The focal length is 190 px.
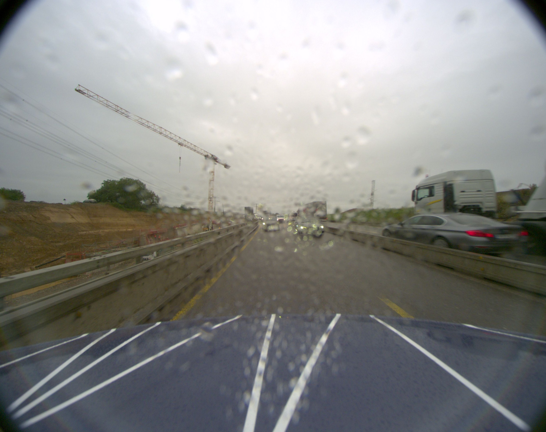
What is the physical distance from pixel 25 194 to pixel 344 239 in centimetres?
9389

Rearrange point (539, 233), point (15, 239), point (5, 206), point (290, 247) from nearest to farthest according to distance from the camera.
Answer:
1. point (539, 233)
2. point (290, 247)
3. point (15, 239)
4. point (5, 206)

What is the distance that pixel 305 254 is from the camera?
8.19 metres

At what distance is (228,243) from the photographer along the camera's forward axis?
8.40 m

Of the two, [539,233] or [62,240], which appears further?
[62,240]

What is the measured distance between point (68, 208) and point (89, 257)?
1270 inches

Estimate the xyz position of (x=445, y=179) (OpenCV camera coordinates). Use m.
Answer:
(8.45, -1.91, 9.46)

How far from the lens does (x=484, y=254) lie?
505 centimetres

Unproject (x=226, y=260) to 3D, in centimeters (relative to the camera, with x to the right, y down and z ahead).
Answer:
(-184, 164, 744)

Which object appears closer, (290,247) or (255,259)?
(255,259)

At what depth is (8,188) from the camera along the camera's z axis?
5597 centimetres

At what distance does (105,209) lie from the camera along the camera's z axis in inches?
2887

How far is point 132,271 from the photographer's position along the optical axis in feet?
12.6

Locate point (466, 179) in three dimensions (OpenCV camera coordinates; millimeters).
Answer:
(8433, -1684, 8424)

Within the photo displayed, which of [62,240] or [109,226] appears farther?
[109,226]

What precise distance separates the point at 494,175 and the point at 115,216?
9732 cm

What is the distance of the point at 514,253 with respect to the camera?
4.39 metres

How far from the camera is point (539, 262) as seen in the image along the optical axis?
4.02m

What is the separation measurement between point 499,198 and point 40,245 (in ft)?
224

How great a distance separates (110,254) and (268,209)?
128 feet

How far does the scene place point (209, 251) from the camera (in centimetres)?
576

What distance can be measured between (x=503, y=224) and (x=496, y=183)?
4.84 metres

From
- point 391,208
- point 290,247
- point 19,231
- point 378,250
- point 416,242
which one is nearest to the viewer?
point 416,242
